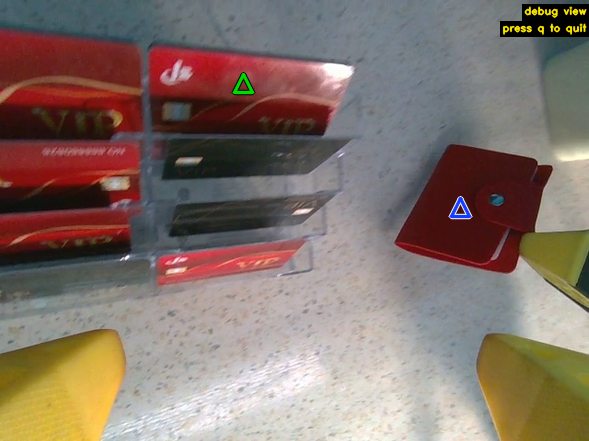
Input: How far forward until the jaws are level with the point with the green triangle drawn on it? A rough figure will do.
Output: Measured along the approach axis, the fingertips are short of the point with the green triangle drawn on it by 9 centimeters.
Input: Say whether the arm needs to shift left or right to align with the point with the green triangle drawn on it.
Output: The side of the gripper that the point with the green triangle drawn on it is on is the left.
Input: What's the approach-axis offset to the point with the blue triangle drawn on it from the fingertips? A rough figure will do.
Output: Along the gripper's pointing direction, the point with the blue triangle drawn on it lies ahead of the fingertips by 18 centimeters.
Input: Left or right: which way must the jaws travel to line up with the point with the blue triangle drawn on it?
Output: To grasp the point with the blue triangle drawn on it, the jaws have to slide right.
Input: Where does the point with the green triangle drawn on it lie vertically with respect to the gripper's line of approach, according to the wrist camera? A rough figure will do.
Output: In the wrist camera image, the vertical offset of the point with the green triangle drawn on it from the gripper's pointing line is 6 centimeters up.
